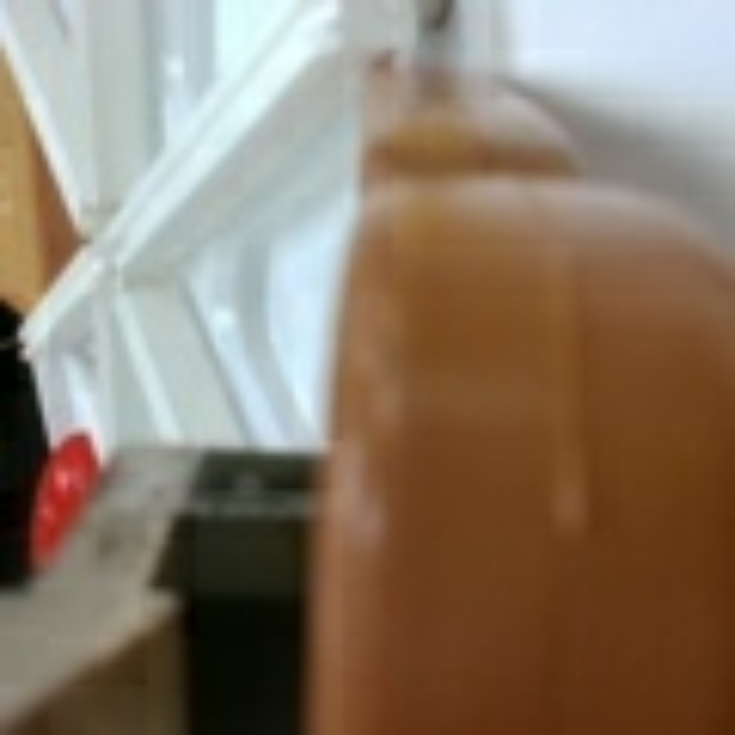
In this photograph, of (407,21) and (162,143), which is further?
(162,143)

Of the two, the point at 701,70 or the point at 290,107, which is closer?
the point at 701,70

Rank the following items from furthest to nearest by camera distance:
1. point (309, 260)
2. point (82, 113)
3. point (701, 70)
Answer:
point (82, 113) → point (309, 260) → point (701, 70)

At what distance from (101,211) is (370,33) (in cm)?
8.4

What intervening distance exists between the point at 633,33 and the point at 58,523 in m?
0.222

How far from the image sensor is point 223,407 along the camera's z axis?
14.6cm

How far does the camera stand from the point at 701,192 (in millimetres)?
72

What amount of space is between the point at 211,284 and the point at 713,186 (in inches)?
3.93

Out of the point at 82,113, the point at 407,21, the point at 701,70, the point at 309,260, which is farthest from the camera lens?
the point at 82,113

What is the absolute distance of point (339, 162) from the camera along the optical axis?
119 mm

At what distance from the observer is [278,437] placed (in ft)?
0.474

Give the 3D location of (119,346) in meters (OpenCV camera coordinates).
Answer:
(-0.050, -0.009, 0.169)

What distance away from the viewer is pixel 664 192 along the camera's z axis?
7.5 cm

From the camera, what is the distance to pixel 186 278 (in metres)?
0.157

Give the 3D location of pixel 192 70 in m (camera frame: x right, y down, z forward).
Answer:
(-0.033, -0.052, 0.150)

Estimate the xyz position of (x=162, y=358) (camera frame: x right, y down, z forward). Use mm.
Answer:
(-38, -6, 148)

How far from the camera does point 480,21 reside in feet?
0.295

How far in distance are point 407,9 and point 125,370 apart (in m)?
0.100

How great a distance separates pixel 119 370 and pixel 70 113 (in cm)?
5.0

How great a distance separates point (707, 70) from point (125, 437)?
5.29 inches

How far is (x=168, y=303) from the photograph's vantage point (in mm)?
155

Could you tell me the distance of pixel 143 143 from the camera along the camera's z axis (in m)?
0.156

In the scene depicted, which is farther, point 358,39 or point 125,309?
point 125,309
